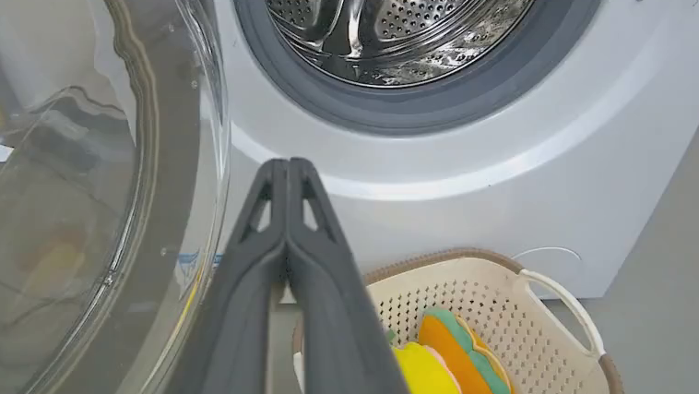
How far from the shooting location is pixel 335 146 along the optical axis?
506 millimetres

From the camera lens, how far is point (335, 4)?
760 millimetres

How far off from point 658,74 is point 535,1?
13.5 cm

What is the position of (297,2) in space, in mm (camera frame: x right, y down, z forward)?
(-91, -338, 748)

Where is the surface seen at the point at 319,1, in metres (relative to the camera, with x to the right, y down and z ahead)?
(-0.053, -0.339, 0.751)

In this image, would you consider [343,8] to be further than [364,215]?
Yes

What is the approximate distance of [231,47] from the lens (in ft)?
1.37

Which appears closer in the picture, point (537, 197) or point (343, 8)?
point (537, 197)

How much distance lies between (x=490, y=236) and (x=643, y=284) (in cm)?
32.9

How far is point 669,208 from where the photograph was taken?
34.01 inches

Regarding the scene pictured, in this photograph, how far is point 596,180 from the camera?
1.761 ft

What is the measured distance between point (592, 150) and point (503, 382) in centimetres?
27.0

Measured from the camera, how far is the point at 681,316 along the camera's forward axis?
27.82 inches

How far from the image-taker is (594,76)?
1.534 ft

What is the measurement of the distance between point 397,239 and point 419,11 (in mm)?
373

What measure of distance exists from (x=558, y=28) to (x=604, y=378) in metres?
0.34

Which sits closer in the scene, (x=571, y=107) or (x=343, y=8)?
(x=571, y=107)

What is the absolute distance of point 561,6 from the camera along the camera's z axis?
42.3 cm

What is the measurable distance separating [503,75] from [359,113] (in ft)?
0.49

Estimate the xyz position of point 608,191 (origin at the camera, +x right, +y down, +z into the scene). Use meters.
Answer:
(0.293, -0.008, 0.550)

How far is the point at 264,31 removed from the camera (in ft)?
1.34
